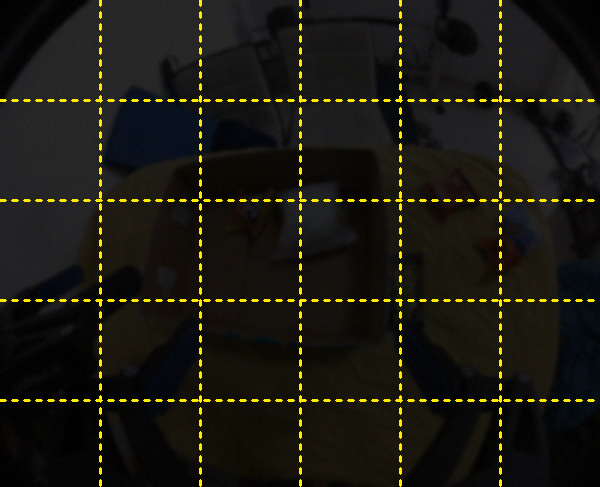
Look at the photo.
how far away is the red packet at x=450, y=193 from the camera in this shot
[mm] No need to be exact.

Close to 335 mm.

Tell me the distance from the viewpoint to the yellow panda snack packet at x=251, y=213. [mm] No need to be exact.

Looks like 347 mm.

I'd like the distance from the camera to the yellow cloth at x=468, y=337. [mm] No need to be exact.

Its depth is about 276 mm.

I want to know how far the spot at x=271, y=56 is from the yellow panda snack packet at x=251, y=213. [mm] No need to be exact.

I'd say 1766 mm.

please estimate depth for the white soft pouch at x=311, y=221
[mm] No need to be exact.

About 315 mm.

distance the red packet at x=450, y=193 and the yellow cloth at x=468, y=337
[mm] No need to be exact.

I'd say 249 mm.

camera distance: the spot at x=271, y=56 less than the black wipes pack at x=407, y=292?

No

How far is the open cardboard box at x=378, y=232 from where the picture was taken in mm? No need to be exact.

282 mm or so.

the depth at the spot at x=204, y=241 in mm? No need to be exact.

The depth is 403 mm.

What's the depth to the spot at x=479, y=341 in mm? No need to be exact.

That's 266 mm.

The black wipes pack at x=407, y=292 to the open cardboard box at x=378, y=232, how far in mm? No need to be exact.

Straight line: 110 mm.

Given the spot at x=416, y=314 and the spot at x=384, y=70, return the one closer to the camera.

The spot at x=416, y=314 is closer to the camera.

